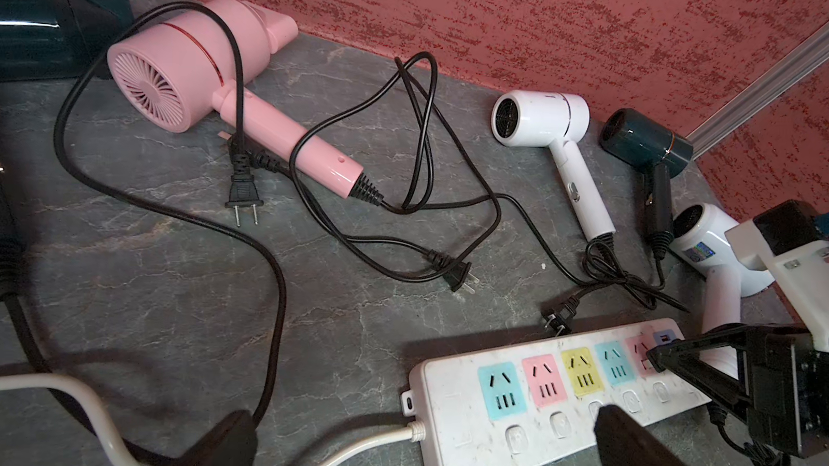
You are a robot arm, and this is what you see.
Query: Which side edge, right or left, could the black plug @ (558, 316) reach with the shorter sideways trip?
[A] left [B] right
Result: [B]
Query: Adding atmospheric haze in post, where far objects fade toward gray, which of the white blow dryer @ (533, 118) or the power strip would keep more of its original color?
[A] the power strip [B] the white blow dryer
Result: [A]
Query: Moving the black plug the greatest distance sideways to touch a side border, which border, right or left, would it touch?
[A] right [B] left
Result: [B]
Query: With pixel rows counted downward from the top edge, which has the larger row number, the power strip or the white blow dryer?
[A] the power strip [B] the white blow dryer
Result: [A]
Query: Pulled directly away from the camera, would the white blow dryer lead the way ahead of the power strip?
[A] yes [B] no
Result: [A]
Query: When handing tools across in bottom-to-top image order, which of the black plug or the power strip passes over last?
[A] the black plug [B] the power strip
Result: [A]
